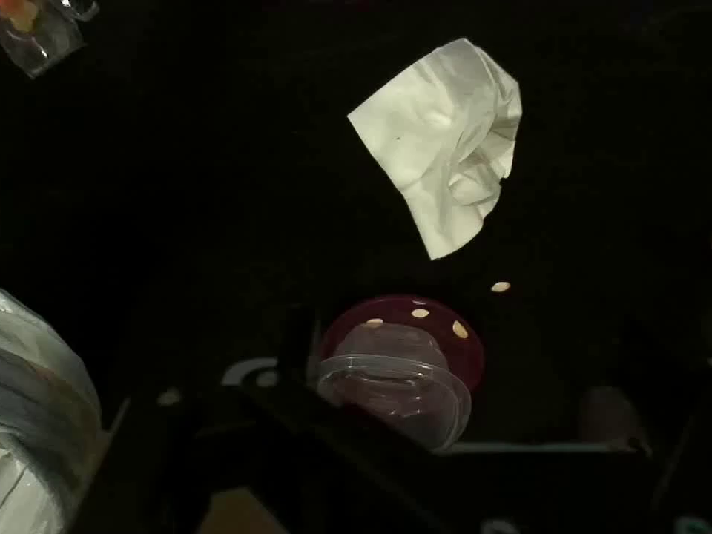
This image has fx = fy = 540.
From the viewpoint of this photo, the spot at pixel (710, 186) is 18.9 in away.
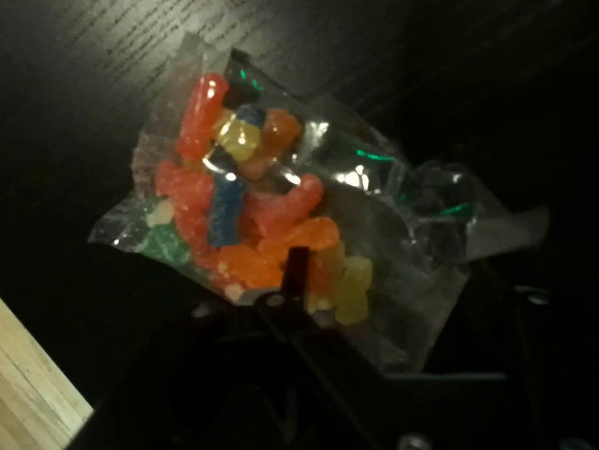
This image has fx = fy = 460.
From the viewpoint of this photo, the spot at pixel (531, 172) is 6.2 in away.
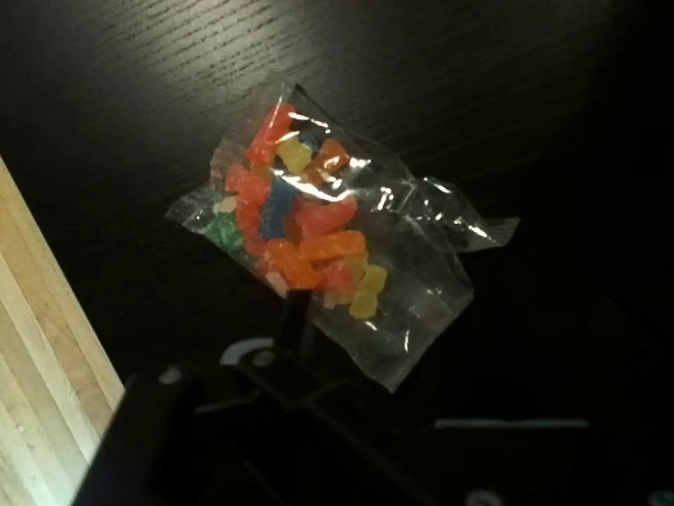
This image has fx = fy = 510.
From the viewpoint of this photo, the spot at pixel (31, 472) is 51.0 in away.
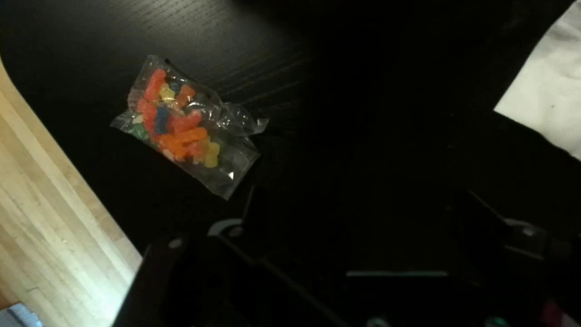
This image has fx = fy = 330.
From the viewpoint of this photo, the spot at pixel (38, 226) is 52.9 in away.
